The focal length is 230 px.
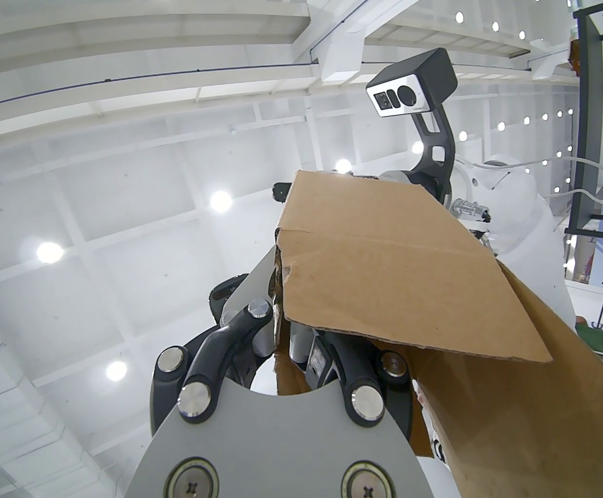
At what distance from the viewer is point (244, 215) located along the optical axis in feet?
10.55

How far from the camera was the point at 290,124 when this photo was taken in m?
3.09

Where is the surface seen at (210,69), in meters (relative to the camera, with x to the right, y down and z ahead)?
(-0.972, -1.894, 2.308)

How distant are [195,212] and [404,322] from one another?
330.9 centimetres

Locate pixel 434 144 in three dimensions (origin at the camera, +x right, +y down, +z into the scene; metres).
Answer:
(0.125, -0.099, 0.220)

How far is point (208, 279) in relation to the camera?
131.80 inches

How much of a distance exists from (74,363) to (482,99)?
26.458ft

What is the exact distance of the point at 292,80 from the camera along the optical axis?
2.64 m

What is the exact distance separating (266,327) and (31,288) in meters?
4.58

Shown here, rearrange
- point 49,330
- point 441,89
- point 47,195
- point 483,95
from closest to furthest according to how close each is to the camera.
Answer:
1. point 441,89
2. point 47,195
3. point 49,330
4. point 483,95

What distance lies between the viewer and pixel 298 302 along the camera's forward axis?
0.233 ft

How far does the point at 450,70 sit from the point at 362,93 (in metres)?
3.94

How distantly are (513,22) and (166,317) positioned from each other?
23.893 ft

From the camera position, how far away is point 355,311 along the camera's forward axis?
7.1cm

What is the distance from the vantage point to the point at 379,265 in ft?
0.27

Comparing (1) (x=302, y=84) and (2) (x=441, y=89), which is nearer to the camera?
(2) (x=441, y=89)

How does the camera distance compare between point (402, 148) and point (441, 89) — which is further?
point (402, 148)

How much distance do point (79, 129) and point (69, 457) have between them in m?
5.24

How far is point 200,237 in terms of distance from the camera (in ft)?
10.30

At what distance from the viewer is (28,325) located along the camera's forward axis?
9.729ft

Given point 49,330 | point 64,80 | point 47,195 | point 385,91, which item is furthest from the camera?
point 49,330

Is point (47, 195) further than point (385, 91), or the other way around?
point (47, 195)

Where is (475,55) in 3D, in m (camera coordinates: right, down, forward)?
(3.031, -3.338, 3.738)
